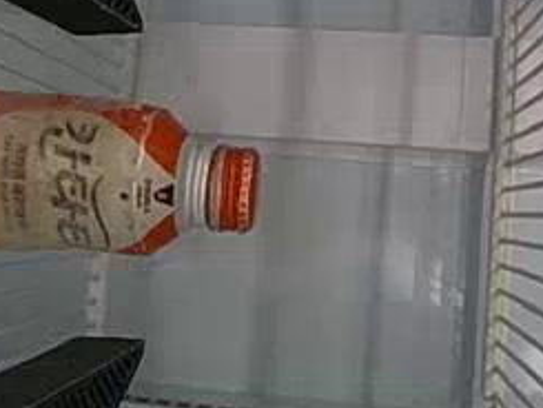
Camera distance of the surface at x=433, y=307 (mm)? 339 mm
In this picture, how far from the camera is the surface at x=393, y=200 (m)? 0.34 m
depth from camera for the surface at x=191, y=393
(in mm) 357 mm
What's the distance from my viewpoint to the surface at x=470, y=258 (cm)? 33 cm
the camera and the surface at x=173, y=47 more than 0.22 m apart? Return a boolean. true
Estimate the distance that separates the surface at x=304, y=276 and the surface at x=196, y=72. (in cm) 17 cm
